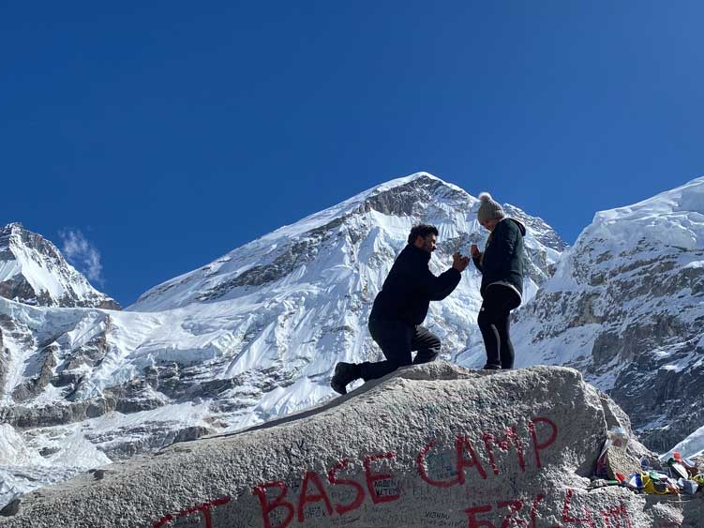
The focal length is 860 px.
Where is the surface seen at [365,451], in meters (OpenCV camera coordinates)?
(0.09, 1.29, 5.94)

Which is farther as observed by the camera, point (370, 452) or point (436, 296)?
point (436, 296)

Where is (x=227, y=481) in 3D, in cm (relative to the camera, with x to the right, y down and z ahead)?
(-81, 142, 566)

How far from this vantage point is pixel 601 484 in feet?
21.5

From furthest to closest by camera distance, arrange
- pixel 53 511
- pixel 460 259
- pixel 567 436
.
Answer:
pixel 460 259 → pixel 567 436 → pixel 53 511

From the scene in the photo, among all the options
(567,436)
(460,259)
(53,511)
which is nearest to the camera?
(53,511)

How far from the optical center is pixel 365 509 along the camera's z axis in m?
5.82

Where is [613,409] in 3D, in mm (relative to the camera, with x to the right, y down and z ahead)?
(2843, 1580, 9337)

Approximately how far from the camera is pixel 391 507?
5.90 metres

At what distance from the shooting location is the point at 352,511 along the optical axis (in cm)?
579

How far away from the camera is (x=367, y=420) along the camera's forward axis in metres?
6.09

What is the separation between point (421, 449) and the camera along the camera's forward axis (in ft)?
20.0

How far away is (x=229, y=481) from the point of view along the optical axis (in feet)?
18.6

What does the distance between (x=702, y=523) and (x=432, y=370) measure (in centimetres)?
239

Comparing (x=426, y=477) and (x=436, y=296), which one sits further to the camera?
(x=436, y=296)

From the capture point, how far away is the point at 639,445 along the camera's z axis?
8.17m

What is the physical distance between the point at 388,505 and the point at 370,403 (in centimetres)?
74

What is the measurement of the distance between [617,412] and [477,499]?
172 inches

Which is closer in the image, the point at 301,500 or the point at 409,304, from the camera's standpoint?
the point at 301,500

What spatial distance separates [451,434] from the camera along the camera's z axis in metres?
6.19

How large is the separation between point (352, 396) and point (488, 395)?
1.15m

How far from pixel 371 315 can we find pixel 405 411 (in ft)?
4.95

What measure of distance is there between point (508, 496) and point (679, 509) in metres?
1.52
